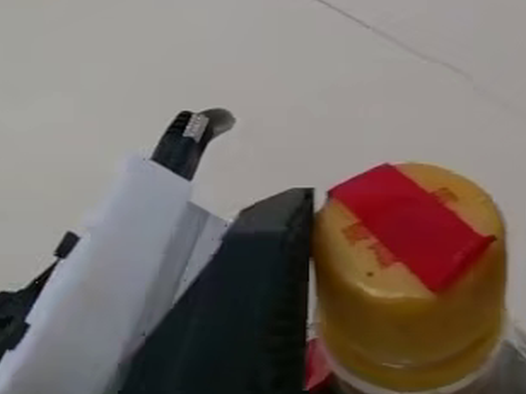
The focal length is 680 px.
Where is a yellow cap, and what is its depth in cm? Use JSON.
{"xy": [403, 336], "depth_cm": 8.4}
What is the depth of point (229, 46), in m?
0.458
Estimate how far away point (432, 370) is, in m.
0.087
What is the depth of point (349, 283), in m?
0.084
